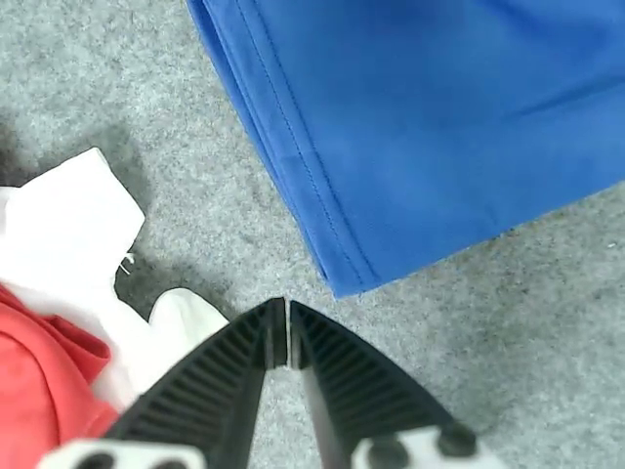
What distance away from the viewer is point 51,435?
16.8 centimetres

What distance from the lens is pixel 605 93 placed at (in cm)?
19.1

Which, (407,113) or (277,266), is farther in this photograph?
(277,266)

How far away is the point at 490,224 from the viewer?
20.5 centimetres

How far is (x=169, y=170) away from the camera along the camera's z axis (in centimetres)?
21.1

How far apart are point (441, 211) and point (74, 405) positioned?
0.174 metres

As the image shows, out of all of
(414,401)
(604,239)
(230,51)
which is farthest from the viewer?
(604,239)

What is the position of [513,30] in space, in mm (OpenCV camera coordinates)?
(85, -86, 187)

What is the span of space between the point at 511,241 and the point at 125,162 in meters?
0.189

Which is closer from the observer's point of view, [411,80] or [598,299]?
[411,80]

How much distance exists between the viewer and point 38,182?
19.0 cm

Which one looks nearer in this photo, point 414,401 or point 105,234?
point 414,401

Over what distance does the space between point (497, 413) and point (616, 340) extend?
0.071 meters

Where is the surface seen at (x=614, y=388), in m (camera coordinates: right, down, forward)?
(0.161, 0.081, 0.233)

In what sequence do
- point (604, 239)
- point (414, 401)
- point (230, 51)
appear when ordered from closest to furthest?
point (414, 401) < point (230, 51) < point (604, 239)

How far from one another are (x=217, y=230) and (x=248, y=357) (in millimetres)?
122

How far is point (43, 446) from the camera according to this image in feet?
0.547

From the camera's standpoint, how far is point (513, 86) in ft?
0.631

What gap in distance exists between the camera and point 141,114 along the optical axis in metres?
0.205

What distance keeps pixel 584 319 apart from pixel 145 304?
224 millimetres

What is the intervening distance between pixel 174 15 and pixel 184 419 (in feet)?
0.572

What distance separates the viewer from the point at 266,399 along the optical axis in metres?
0.241

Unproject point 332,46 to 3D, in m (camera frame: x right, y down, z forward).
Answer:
(0.009, -0.081, 0.188)
